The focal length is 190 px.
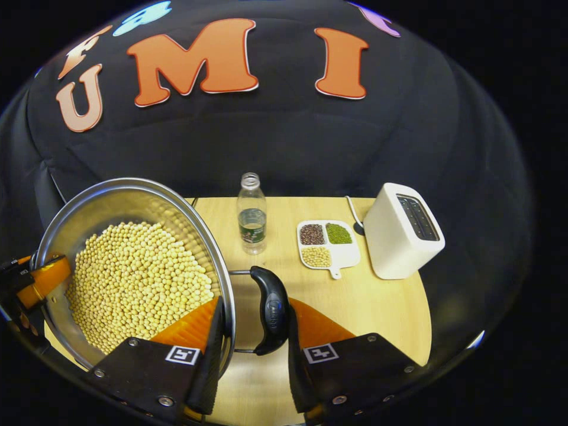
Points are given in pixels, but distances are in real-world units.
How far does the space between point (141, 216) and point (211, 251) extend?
4.92 inches

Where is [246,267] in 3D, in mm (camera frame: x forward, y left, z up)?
(406, 80, -135)

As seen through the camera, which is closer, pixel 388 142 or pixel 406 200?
pixel 406 200

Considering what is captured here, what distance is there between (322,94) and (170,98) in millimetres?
412

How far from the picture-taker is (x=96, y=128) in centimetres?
33.0

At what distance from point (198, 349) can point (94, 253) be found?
21.7 centimetres

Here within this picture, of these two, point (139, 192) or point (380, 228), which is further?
point (380, 228)

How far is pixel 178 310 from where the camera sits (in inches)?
5.58

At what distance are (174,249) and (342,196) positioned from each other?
66.9cm

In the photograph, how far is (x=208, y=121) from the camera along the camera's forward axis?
1.518 feet

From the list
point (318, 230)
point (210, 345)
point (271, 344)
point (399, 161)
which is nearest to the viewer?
point (210, 345)

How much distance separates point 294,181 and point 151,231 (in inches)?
20.78

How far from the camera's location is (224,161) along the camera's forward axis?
1.849 ft

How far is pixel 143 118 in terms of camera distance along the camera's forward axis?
38.5 centimetres

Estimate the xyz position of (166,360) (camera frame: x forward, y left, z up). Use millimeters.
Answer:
(46, 45, -69)

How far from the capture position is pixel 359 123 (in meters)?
0.530

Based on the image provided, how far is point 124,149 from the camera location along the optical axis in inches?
17.18

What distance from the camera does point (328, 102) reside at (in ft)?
1.556

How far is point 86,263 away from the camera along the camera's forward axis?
138mm

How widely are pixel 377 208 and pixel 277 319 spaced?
43.2 cm

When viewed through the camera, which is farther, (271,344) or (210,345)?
(271,344)

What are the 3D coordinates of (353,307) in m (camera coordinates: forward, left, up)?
(0.351, -0.160, -0.217)

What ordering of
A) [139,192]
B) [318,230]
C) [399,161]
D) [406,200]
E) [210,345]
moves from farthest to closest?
[399,161] > [318,230] > [406,200] > [139,192] > [210,345]
